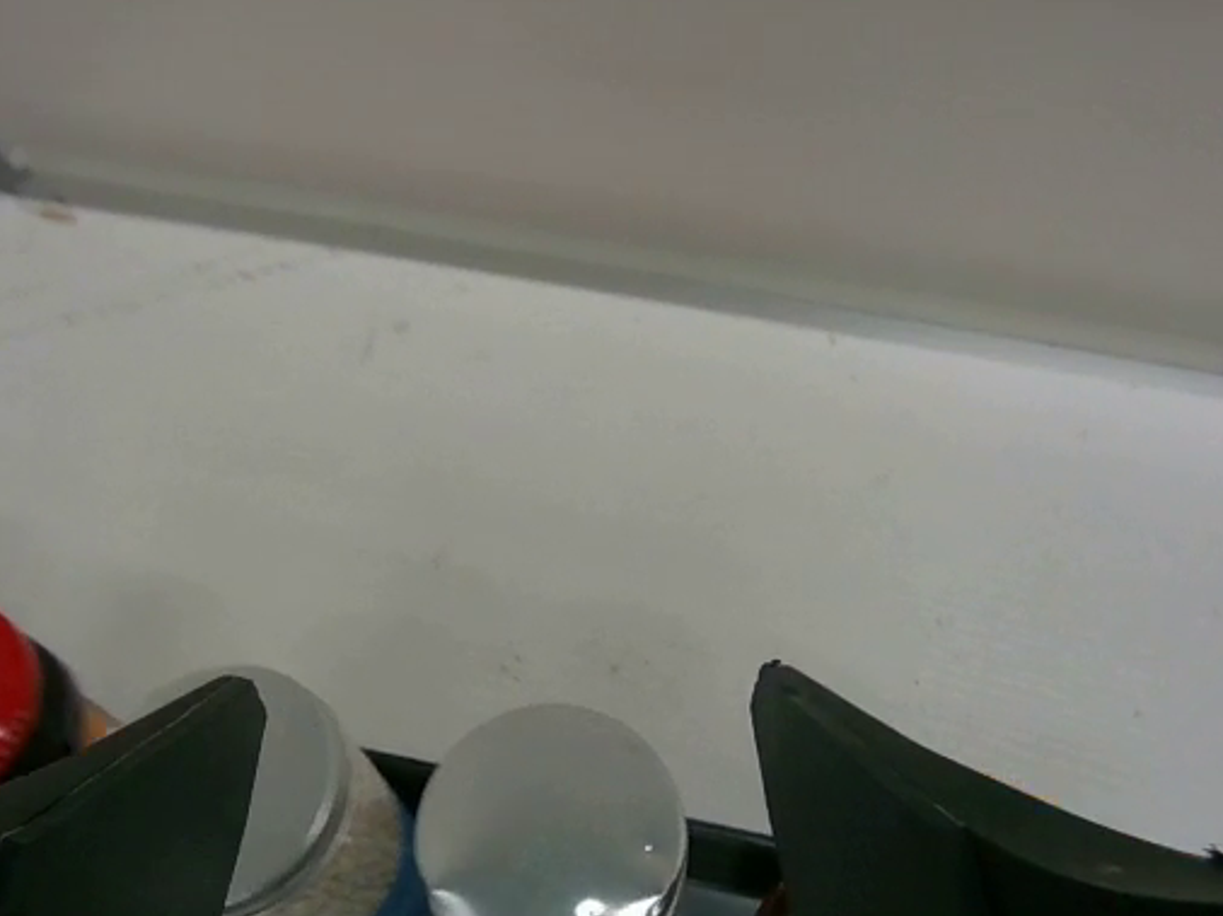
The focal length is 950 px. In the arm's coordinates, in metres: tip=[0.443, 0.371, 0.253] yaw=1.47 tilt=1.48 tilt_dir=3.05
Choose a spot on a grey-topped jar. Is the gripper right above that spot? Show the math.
Grey-topped jar: at (549, 815)
Spot straight below the gripper: (548, 832)
Gap right in the image ≈ 0.000 m
Gap up in the image ≈ 0.003 m
Image right, in the arm's axes = (cos(yaw), sin(yaw)) = (cos(1.47), sin(1.47)) = (0.101, 0.995)
Image up, in the arm's axes = (-sin(yaw), cos(yaw)) = (-0.995, 0.101)
Move = gap right * image right + gap up * image up = 0.000 * (0.101, 0.995) + 0.003 * (-0.995, 0.101) = (-0.003, 0.000) m
New position = tip + move = (0.443, 0.371) + (-0.003, 0.000) = (0.440, 0.371) m
Length of the move = sqrt((-0.003)^2 + 0.000^2) = 0.003 m
Lined up (within 0.02 m)? 0.003 < 0.02, so yes
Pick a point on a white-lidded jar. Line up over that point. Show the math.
White-lidded jar: at (325, 900)
Spot straight below the gripper: (548, 832)
Gap right in the image ≈ -0.057 m
Gap up in the image ≈ -0.005 m
Image right, in the arm's axes = (cos(yaw), sin(yaw)) = (cos(1.47), sin(1.47)) = (0.101, 0.995)
Image up, in the arm's axes = (-sin(yaw), cos(yaw)) = (-0.995, 0.101)
Move = gap right * image right + gap up * image up = -0.057 * (0.101, 0.995) + (-0.005) * (-0.995, 0.101) = (-0.001, -0.057) m
New position = tip + move = (0.443, 0.371) + (-0.001, -0.057) = (0.442, 0.314) m
Length of the move = sqrt((-0.001)^2 + (-0.057)^2) = 0.057 m
Lined up to begin with (within 0.02 m)? 0.057 >= 0.02, so no
